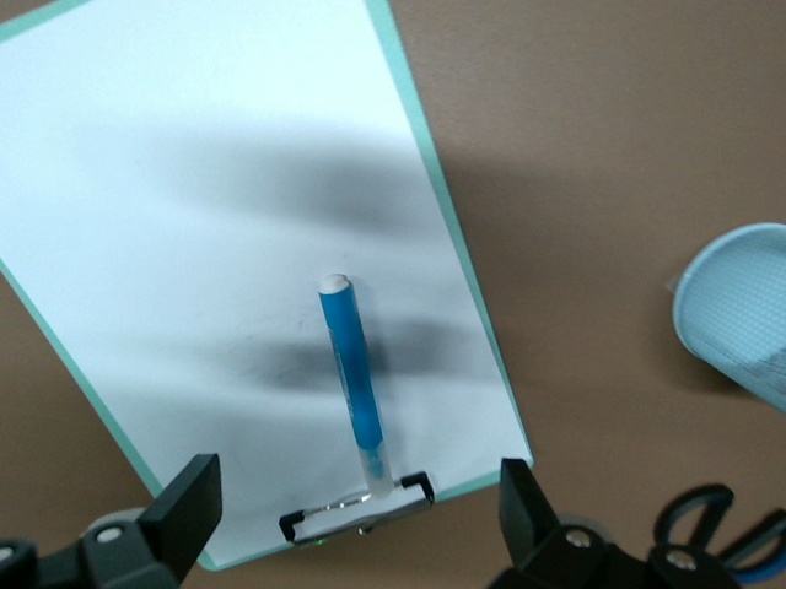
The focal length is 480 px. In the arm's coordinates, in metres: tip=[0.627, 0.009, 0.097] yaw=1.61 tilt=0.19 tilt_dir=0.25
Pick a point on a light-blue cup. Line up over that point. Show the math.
Light-blue cup: at (743, 313)
Spot straight below the gripper: (366, 361)
Offset right in the picture ≈ 0.169 m
Offset up in the picture ≈ 0.034 m
Picture right, in the arm's axes = (cos(yaw), sin(yaw)) = (cos(1.61), sin(1.61)) = (-0.039, 0.999)
Picture up, in the arm's axes = (-sin(yaw), cos(yaw)) = (-0.999, -0.039)
Move = offset right * picture right + offset up * picture up = 0.169 * (-0.039, 0.999) + 0.034 * (-0.999, -0.039) = (-0.041, 0.168) m
Goal = tip + move = (0.627, 0.009) + (-0.041, 0.168) = (0.586, 0.177) m
Distance to move = sqrt((-0.041)^2 + 0.168^2) = 0.173 m
Lined up already (within 0.02 m)? 0.173 >= 0.02, so no
